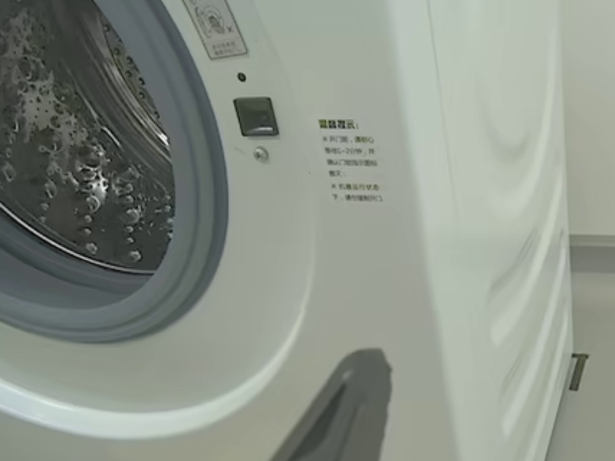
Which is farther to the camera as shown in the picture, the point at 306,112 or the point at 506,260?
the point at 506,260

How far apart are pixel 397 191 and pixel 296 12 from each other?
100mm

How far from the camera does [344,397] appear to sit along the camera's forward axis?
101 mm

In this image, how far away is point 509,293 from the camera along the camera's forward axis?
0.56 metres

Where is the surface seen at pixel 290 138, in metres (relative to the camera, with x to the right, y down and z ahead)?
(-0.007, -0.050, 0.425)

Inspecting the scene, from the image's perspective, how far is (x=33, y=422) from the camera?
64.9cm

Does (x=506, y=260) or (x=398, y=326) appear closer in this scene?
(x=398, y=326)

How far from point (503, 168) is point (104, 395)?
35.7 cm

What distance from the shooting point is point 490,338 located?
51.3 cm

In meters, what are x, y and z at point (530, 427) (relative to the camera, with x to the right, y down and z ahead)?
(0.207, 0.190, 0.657)

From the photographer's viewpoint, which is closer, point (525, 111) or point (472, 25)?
point (472, 25)

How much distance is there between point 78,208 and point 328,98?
34.6 centimetres

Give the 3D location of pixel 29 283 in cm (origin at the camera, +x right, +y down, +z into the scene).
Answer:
(-19.9, 4.2, 62.1)

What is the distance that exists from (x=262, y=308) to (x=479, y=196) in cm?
16.0

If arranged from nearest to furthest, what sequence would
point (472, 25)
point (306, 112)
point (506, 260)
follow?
point (306, 112)
point (472, 25)
point (506, 260)

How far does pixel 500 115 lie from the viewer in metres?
0.51

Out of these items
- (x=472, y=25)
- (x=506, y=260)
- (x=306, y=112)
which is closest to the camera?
(x=306, y=112)

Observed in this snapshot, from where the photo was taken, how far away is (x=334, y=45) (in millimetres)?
368

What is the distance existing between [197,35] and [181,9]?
14 mm

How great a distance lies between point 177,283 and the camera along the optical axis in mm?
524

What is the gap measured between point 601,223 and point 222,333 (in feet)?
2.23

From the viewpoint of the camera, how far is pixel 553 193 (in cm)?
69.4

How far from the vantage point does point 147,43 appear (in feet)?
1.43
